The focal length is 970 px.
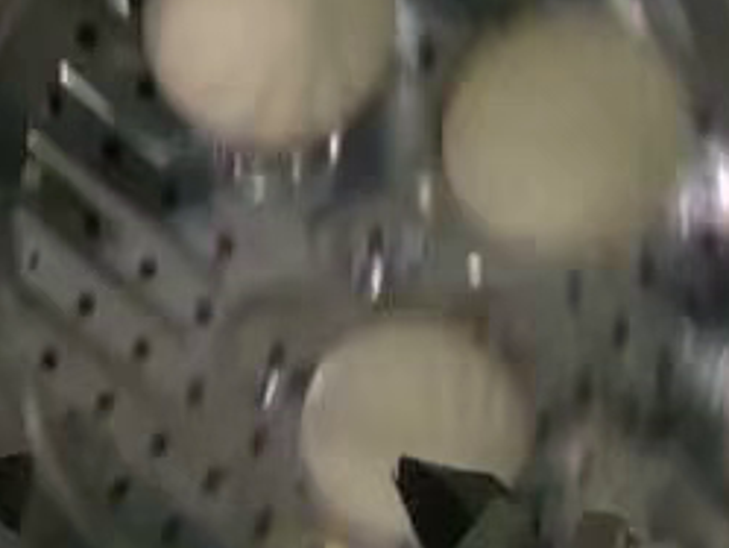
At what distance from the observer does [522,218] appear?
32.2 centimetres

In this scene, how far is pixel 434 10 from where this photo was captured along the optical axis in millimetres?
325

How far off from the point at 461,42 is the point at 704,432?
161 millimetres

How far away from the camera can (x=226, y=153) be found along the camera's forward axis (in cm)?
32.1

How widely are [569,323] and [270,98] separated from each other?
14.6cm

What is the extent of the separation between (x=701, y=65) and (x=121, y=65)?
19.3 cm

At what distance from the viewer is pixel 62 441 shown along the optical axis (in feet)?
1.10

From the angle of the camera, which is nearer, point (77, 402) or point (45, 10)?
point (45, 10)

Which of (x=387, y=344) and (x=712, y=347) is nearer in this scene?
(x=387, y=344)

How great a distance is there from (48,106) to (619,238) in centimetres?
18.7

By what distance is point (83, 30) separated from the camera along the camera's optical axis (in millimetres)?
296

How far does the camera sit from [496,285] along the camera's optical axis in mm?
355

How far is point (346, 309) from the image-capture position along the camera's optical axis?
0.35 m

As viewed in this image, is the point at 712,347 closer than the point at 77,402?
No

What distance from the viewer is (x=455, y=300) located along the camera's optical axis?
1.159ft

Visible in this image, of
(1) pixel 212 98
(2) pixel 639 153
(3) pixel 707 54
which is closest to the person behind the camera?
(1) pixel 212 98

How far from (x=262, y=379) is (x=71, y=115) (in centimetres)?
11.4

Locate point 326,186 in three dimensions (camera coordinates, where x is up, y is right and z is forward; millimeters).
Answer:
(30, -14, 333)

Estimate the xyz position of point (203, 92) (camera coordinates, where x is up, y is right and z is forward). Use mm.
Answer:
(53, -47, 279)

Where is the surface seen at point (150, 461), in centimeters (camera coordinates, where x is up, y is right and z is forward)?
(-6.8, -7.8, 34.5)

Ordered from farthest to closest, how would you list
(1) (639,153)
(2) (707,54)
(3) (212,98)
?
(2) (707,54) > (1) (639,153) > (3) (212,98)

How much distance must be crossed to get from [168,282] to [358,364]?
7.0 cm

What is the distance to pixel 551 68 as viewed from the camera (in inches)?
12.17
